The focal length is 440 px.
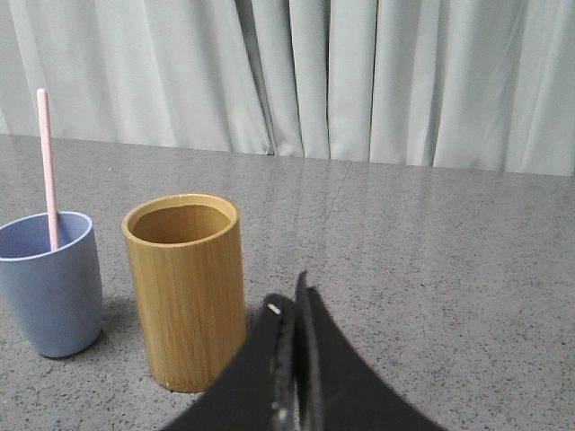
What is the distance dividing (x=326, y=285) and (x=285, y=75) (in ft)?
1.426

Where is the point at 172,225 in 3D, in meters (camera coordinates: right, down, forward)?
(-0.091, 0.017, 0.357)

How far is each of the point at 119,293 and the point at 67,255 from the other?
0.430ft

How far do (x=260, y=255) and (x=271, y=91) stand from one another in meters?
0.370

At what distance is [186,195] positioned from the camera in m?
0.352

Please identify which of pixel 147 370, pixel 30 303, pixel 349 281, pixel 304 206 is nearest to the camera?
pixel 30 303

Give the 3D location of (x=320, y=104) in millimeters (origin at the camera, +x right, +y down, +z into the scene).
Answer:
(62, -176, 777)

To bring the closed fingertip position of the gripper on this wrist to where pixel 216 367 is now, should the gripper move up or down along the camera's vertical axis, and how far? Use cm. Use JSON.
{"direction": "down", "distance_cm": 9.0}

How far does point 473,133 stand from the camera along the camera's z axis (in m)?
0.731

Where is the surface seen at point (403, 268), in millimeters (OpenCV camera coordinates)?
(130, 69, 484)

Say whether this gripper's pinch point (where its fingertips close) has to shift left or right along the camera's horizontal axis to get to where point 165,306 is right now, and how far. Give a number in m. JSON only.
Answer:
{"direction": "left", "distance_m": 0.085}

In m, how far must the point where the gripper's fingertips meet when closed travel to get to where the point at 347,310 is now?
0.317

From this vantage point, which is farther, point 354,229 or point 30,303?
point 354,229

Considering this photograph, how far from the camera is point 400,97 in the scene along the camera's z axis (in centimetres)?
73.7

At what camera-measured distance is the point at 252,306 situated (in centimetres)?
43.0

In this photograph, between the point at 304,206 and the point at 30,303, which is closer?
the point at 30,303

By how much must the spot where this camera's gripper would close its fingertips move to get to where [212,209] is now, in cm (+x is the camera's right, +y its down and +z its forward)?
(-6.0, -2.8, 23.2)

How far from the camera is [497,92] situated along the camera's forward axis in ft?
2.289

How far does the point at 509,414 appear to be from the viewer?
1.033ft

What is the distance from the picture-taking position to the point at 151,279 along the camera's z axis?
0.978 ft

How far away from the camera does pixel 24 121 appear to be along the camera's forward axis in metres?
0.966

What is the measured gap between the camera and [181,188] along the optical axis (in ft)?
2.296

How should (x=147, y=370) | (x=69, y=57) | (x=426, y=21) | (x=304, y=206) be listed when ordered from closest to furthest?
(x=147, y=370)
(x=304, y=206)
(x=426, y=21)
(x=69, y=57)

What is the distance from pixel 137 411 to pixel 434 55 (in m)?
0.637

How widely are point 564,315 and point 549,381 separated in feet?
0.309

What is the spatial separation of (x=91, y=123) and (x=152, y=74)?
182 millimetres
